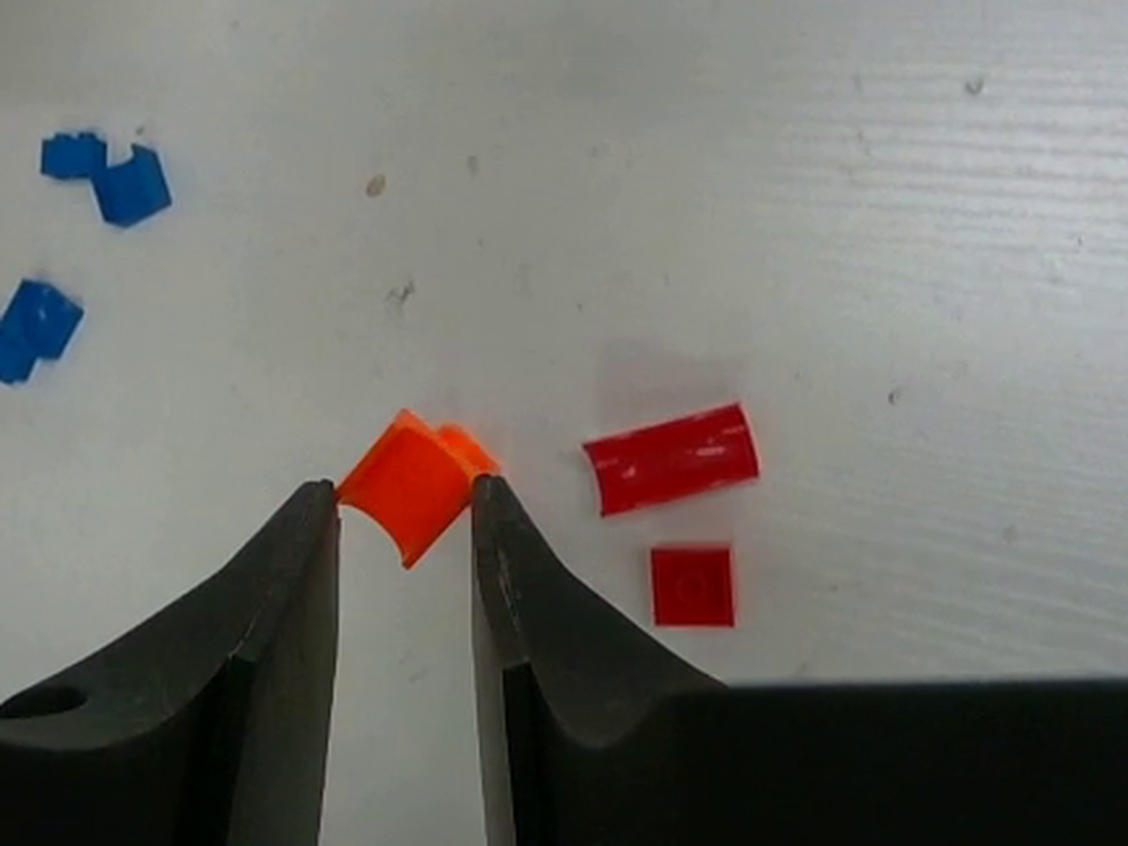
Question: Which half of the photo could you skip when looking for the stray blue brick near (134, 193), left or right?
Answer: right

Question: If the camera had to face the stray blue brick near (134, 193) squarely, which way would it rotate, left or right?
Answer: left

Question: Of the two sideways gaps around the small blue brick near (40, 316), is the gap to the left border the larger one?
Answer: no

Question: Where would you grab the small blue brick near (40, 316), its right or left side, to pull it out toward the nearest side edge of the image?
Answer: left

